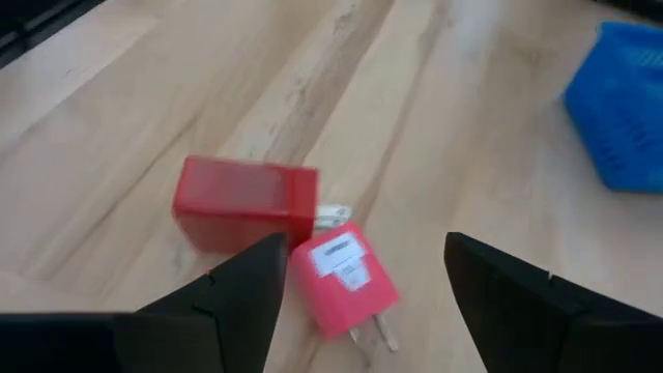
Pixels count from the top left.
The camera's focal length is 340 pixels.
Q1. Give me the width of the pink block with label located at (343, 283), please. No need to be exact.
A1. 32mm

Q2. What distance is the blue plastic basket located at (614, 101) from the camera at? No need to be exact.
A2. 213mm

